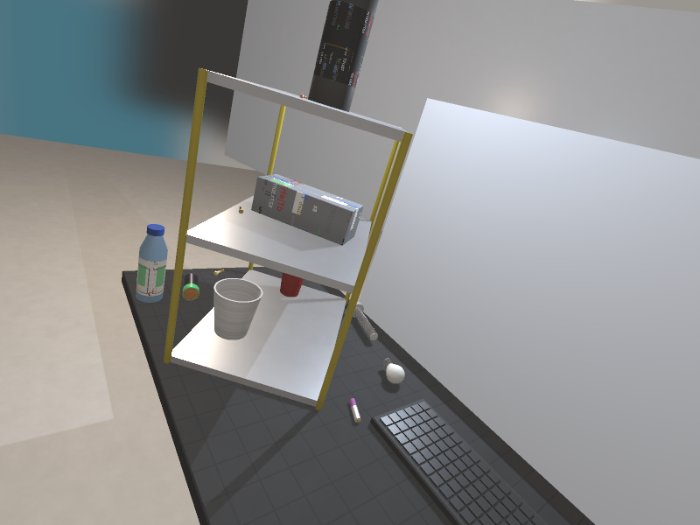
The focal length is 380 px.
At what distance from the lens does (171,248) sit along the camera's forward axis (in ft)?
8.50

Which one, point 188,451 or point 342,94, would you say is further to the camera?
point 342,94

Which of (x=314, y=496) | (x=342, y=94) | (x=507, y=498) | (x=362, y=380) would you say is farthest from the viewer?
(x=362, y=380)

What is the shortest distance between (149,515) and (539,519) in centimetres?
107.3

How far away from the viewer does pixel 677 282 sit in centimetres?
69.0

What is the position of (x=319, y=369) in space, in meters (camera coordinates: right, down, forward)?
(-0.056, 0.198, 0.696)

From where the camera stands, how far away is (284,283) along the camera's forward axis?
0.90 metres

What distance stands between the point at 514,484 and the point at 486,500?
3.60 inches

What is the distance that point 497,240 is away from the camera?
0.96 meters

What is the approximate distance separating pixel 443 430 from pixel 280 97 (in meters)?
0.57

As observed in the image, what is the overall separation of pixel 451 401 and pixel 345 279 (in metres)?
0.38

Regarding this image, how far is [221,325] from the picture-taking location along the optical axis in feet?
2.25

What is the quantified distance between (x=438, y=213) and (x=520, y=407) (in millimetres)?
550

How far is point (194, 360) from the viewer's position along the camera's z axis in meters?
0.63

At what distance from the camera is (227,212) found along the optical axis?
67.4cm

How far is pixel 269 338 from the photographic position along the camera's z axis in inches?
29.08

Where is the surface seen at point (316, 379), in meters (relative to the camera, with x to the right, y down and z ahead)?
(-0.060, 0.208, 0.669)

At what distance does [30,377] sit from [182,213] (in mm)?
1360

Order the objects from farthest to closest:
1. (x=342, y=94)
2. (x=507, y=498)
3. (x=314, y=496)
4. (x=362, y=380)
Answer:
(x=362, y=380), (x=342, y=94), (x=507, y=498), (x=314, y=496)

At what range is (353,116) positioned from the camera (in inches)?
18.20

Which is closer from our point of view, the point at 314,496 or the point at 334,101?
the point at 314,496

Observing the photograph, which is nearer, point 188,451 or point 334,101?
point 188,451

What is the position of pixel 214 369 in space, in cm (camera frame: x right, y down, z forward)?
(-22.3, 17.7, 62.2)
